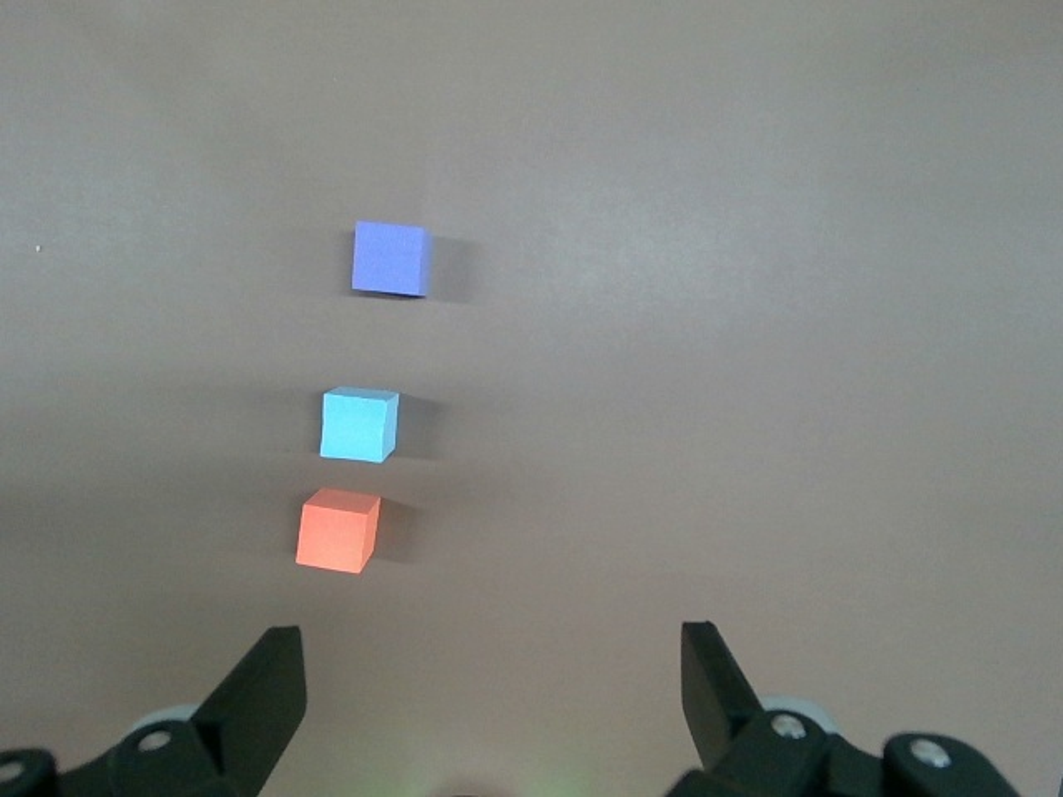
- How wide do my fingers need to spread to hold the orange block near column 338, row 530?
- 68 millimetres
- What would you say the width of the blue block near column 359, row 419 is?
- 69 millimetres
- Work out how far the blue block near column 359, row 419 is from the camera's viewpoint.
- 585 millimetres
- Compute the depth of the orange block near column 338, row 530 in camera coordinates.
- 607 millimetres
